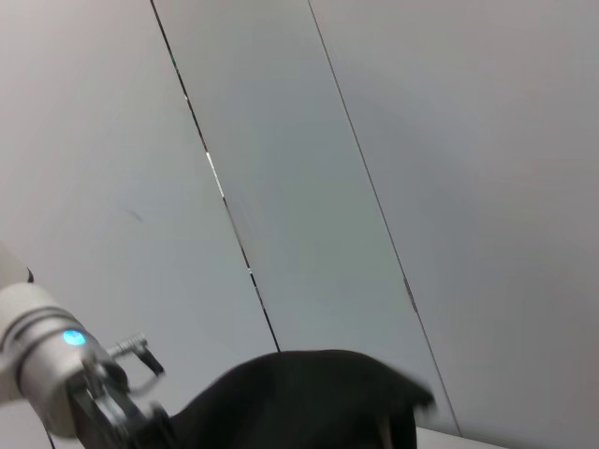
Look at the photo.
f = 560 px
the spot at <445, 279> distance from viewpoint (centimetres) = 67.9
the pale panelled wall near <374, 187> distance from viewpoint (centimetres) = 72.7
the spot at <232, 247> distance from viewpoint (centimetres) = 102.4
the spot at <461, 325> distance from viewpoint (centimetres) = 68.2
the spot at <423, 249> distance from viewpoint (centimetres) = 69.3
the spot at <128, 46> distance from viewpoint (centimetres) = 96.1
